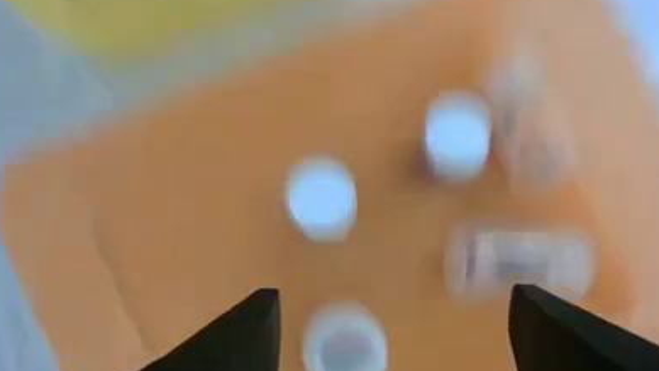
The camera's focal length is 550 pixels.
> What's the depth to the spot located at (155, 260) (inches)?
approximately 10.8 inches
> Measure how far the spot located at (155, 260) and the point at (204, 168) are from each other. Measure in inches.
approximately 2.0 inches
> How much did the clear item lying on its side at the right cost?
I can't tell what it cost from the photo.
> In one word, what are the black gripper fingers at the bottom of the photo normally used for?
Grasping
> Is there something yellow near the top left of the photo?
Yes, there is a blurry yellow area near the top left.
